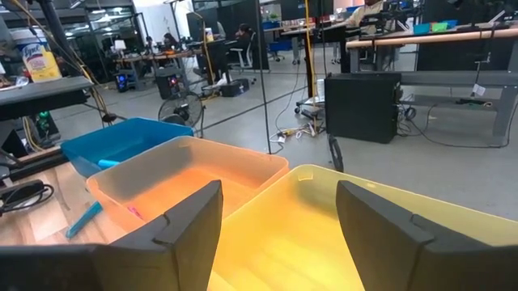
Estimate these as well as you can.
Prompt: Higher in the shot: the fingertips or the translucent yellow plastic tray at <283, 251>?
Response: the fingertips

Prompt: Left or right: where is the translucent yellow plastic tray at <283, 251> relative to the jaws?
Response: right

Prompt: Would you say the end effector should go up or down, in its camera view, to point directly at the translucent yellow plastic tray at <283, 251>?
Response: down

